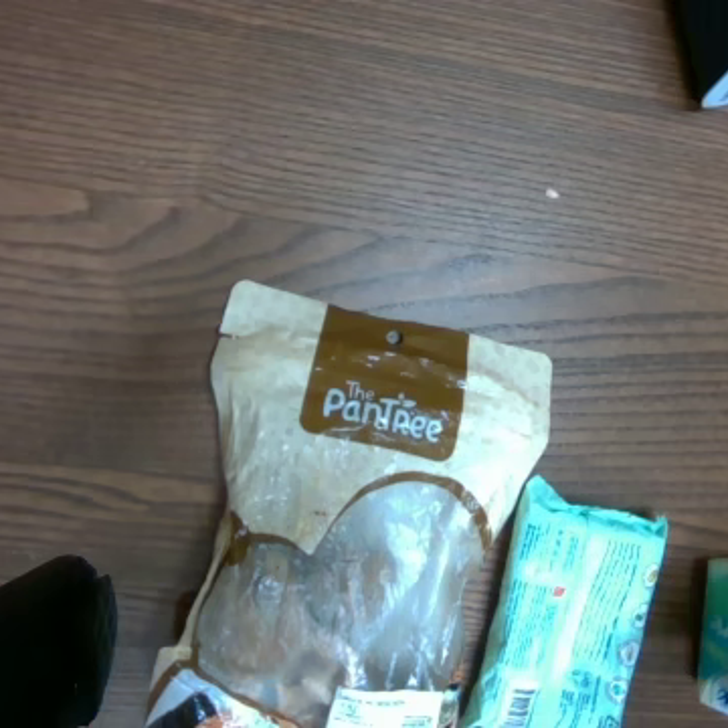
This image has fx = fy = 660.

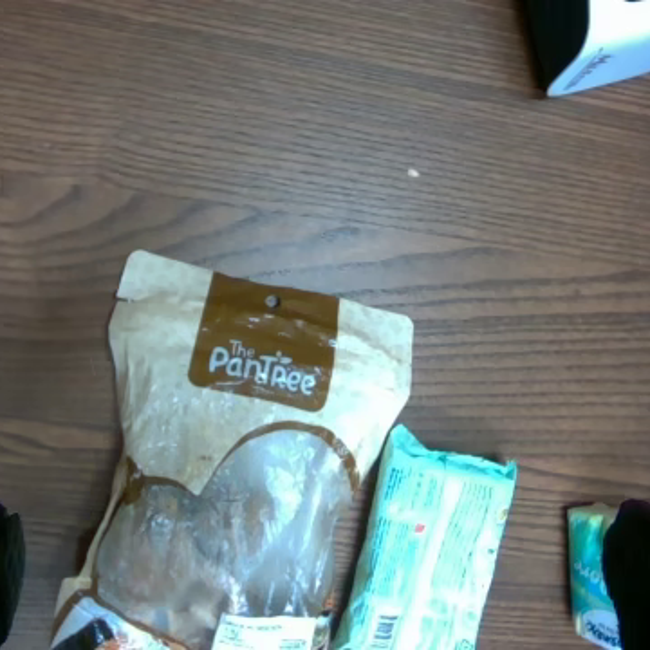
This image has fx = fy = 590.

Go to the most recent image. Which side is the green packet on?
Right
